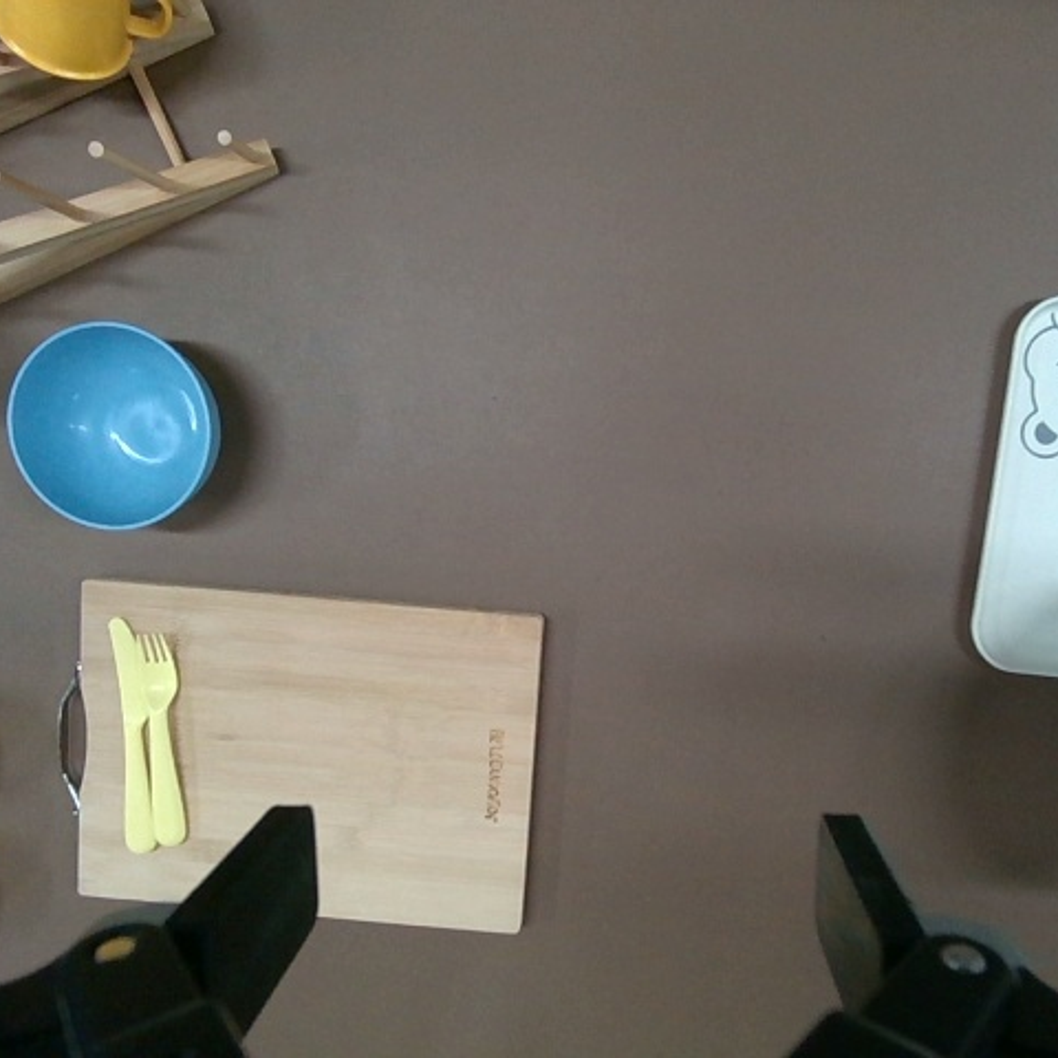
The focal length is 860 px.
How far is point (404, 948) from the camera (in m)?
0.637
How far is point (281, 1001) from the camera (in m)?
0.641
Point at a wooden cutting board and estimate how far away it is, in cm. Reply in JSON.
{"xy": [386, 717], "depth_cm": 61.1}
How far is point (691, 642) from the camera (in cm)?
61.7
